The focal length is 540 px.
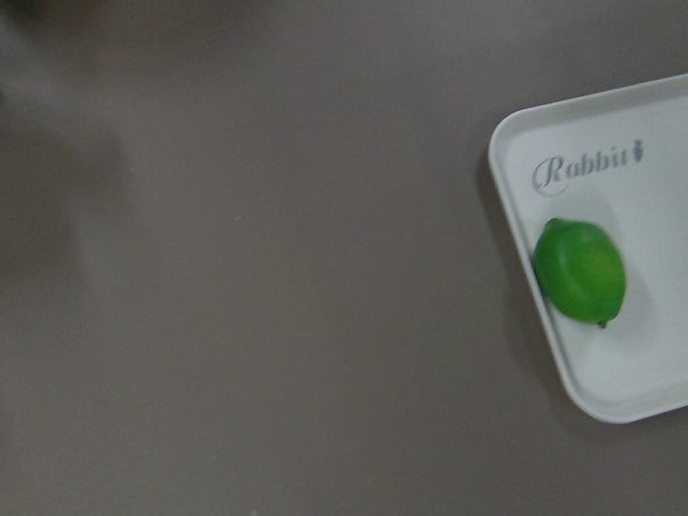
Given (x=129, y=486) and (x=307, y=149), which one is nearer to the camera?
(x=129, y=486)

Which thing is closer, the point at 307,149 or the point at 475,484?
the point at 475,484

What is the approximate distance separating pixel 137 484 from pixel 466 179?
28.6 cm

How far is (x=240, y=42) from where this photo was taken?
38.2 cm

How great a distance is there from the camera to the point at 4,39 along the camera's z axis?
0.368m

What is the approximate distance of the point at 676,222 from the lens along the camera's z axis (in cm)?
38.3

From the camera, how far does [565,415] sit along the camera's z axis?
350 mm

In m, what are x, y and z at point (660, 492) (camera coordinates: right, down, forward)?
(0.205, 0.152, 0.346)

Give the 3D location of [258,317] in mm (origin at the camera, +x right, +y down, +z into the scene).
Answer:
(-55, 38, 348)

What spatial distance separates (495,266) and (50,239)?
28.8cm

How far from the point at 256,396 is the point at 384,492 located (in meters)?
0.099

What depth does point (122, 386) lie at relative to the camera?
0.334 metres

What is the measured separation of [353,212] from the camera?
36.6 cm

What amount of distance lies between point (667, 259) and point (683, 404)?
99 mm

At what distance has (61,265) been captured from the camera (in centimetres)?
34.4

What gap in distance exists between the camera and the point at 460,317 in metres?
0.356

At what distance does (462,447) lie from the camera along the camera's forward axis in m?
0.342

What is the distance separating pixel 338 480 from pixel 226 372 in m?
0.096

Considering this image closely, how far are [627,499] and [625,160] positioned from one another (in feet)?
0.756

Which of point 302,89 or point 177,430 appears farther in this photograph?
point 302,89

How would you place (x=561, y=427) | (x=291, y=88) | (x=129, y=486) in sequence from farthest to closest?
(x=291, y=88), (x=561, y=427), (x=129, y=486)

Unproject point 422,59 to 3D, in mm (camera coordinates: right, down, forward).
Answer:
(57, -143, 391)

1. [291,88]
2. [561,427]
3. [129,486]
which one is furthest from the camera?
[291,88]
